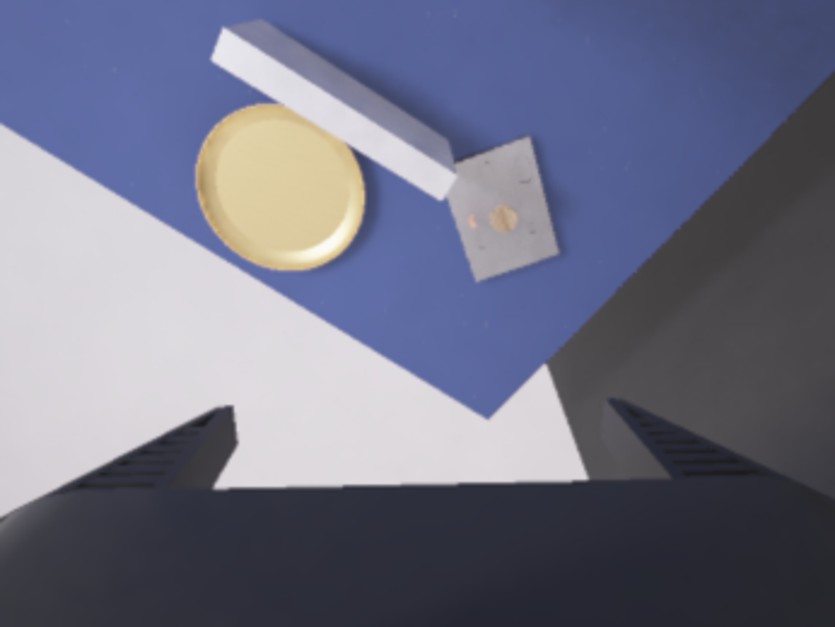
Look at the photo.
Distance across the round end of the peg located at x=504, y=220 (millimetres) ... 24 mm
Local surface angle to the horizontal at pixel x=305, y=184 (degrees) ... 0°
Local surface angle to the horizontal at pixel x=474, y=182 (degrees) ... 0°
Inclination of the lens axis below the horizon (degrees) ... 63°
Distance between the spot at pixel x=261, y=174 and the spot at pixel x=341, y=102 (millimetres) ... 166 mm
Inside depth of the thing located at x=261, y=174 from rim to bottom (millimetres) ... 12 mm
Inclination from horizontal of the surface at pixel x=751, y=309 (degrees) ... 90°
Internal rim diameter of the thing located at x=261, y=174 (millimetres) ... 148 mm
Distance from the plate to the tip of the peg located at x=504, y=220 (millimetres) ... 8 mm
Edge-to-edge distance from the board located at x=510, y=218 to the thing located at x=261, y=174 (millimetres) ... 68 mm
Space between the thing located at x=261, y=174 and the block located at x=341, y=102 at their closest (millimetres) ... 19 mm
